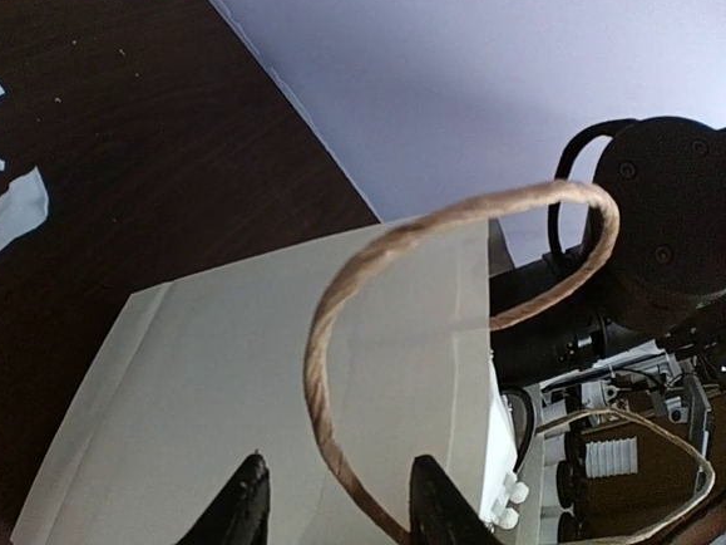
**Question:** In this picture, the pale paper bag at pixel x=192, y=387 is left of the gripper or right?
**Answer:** left

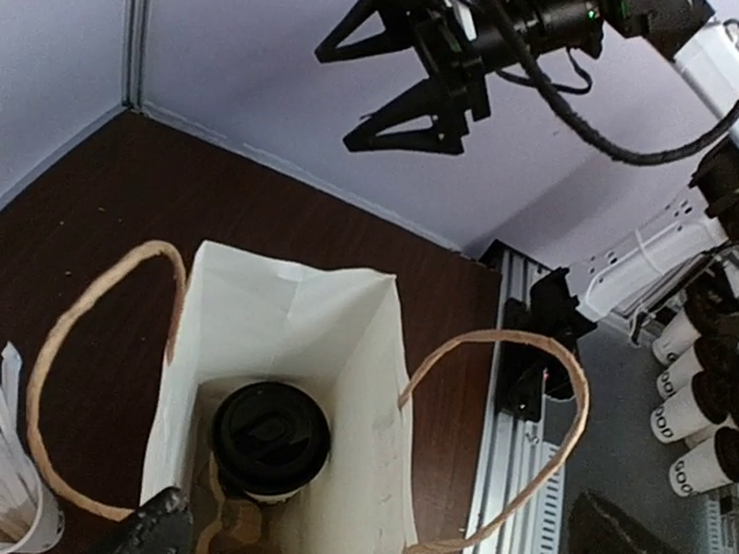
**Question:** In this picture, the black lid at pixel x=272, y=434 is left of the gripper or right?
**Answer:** left

